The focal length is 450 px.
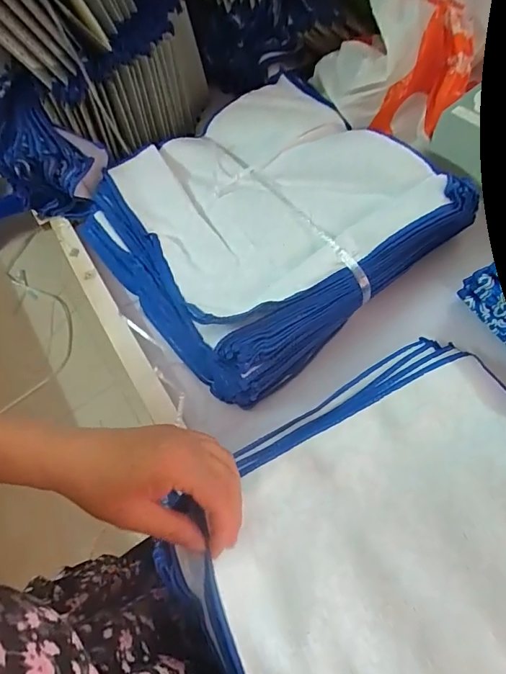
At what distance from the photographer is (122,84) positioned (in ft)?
1.658

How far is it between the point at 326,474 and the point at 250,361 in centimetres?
11.0

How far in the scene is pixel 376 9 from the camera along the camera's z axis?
0.439 meters

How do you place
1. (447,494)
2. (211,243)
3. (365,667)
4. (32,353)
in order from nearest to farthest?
1. (365,667)
2. (447,494)
3. (211,243)
4. (32,353)

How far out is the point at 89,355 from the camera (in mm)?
1381

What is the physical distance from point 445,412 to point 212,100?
1.789 ft

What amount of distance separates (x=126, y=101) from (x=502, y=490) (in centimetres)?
55.7

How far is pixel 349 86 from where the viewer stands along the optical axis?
47.4 centimetres

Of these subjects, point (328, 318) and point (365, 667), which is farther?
point (328, 318)

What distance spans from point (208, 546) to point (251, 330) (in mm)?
170

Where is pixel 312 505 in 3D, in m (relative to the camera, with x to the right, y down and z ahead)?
(0.046, 0.129, 0.344)

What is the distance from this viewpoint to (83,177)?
50.6 centimetres

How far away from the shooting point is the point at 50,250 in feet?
4.924

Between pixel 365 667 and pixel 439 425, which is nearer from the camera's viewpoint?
pixel 365 667

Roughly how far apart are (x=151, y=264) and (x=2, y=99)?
24.5 cm

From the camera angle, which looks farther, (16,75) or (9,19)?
(16,75)

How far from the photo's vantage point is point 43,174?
1.647 ft

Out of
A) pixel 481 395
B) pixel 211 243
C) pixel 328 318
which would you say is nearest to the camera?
pixel 481 395

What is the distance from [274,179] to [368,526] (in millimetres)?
347

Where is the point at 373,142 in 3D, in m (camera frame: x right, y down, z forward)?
(0.127, -0.205, 0.474)

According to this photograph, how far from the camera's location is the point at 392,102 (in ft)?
1.609

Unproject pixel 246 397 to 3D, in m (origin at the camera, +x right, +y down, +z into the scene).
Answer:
(-0.005, 0.054, 0.400)

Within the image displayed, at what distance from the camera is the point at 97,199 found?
1.703ft
